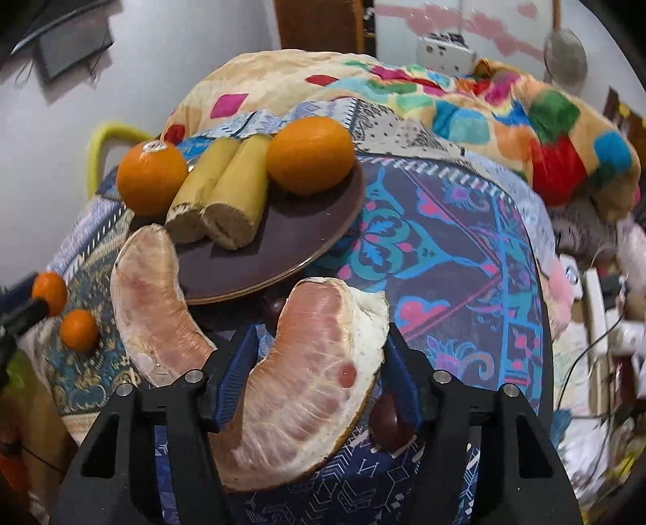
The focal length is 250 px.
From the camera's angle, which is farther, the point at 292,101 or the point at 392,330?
the point at 292,101

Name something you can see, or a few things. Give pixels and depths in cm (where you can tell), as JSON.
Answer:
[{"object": "plate", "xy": [315, 226], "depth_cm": 15.4}, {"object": "dark red fruit", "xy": [390, 424], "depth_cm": 8.2}, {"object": "power strip", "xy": [598, 307]}]

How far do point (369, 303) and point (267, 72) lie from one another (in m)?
0.719

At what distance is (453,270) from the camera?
13.7 cm

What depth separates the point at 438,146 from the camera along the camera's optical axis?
259 millimetres

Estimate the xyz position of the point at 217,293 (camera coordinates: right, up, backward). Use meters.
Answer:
(-0.050, -0.013, -0.119)

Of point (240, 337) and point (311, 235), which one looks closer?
point (240, 337)

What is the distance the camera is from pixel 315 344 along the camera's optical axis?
0.097m

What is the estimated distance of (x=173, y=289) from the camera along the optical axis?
10.8cm

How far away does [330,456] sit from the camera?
0.246 ft

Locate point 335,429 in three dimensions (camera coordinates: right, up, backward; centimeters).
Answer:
(0.7, -6.0, -7.9)

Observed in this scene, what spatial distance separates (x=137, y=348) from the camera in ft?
0.301

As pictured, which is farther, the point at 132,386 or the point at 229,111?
the point at 229,111

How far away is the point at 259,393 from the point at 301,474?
37mm

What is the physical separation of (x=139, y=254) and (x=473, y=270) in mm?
189

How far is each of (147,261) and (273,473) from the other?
0.108 m

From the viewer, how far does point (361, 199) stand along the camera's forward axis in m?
0.145

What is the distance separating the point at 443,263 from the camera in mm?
141
